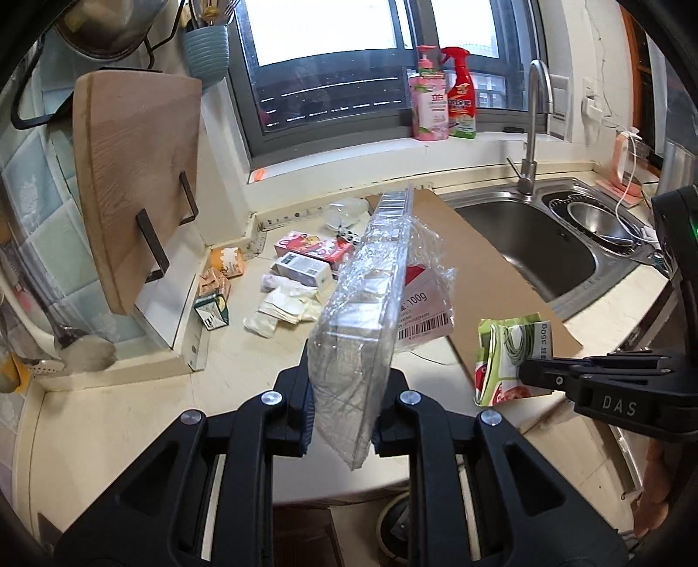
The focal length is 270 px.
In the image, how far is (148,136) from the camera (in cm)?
20.8

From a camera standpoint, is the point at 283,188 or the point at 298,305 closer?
the point at 298,305

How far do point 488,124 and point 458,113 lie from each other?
18.9 centimetres

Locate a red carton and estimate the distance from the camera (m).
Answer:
(314, 249), 0.446 m

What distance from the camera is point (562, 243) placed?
499 millimetres

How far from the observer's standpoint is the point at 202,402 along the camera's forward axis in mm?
286

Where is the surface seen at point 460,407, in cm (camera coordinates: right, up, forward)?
(12.2, -13.8, 24.0)

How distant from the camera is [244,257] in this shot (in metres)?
0.503

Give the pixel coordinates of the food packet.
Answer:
(511, 353)

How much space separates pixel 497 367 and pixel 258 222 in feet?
1.863

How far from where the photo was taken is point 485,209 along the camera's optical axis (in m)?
0.598

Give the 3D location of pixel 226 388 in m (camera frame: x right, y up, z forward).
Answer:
(-0.151, -0.144, 0.301)

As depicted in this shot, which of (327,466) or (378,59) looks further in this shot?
(378,59)

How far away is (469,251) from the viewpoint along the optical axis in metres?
0.423

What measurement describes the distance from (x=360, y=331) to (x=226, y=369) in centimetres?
32.1

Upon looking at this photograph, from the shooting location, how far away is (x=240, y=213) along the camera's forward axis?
519mm

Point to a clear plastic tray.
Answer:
(367, 314)

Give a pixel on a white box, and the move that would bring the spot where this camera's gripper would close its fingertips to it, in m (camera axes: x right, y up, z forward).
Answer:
(303,271), offset (-0.061, 0.042, 0.278)

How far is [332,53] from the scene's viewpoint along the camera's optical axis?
54.4 centimetres

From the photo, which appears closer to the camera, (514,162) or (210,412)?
(210,412)

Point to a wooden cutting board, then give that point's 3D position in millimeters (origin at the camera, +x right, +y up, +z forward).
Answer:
(131, 183), at (-210, 91, 193)

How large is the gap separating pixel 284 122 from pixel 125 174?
22.13 inches
